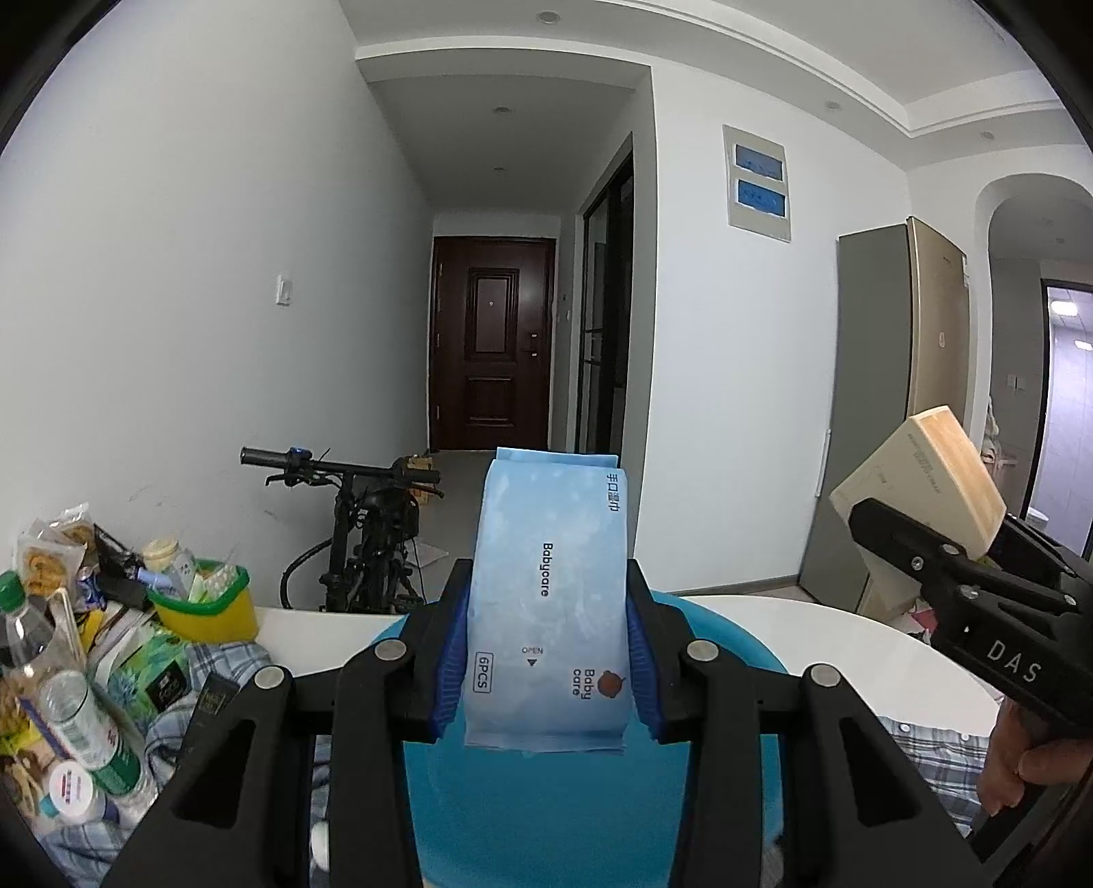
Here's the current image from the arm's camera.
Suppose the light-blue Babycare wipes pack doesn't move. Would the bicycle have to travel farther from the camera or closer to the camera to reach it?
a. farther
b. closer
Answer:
b.
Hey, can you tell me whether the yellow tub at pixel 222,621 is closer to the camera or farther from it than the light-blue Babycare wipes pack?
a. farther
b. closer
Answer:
a.
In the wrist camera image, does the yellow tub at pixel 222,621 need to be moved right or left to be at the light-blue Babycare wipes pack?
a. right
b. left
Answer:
a.
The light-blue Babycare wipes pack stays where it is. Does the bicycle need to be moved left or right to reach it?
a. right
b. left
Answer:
a.
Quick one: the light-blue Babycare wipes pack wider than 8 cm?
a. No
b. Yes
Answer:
a.
